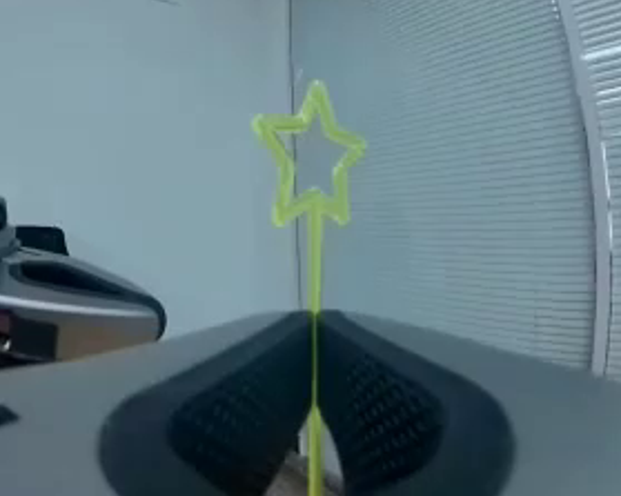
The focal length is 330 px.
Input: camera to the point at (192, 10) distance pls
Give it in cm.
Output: 123.6
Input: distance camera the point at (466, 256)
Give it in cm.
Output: 93.6
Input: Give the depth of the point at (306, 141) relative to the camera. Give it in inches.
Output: 51.8
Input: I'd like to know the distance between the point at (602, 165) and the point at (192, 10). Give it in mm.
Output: 1665
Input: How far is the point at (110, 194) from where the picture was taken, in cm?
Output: 115.8
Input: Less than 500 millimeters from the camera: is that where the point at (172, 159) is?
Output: no
